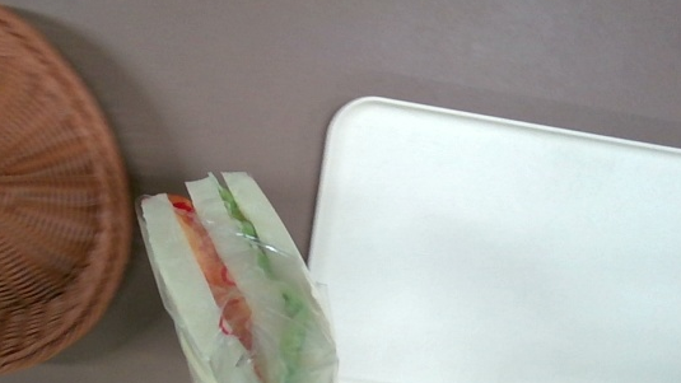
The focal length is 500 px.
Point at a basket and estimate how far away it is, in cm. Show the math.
Location: (29, 214)
Opposite edges: (28, 27), (28, 365)
Span in pixels = 365 − 27 = 338 px
Actual span ≈ 25.4 cm
Depth = focal length × actual span ÷ span in pixels = 500 × 25.4 ÷ 338 = 37.6 cm
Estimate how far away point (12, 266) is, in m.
0.414
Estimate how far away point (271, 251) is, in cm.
17.4
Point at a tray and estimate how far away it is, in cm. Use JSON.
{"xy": [527, 274], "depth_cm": 42.5}
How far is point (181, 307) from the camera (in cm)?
16.4
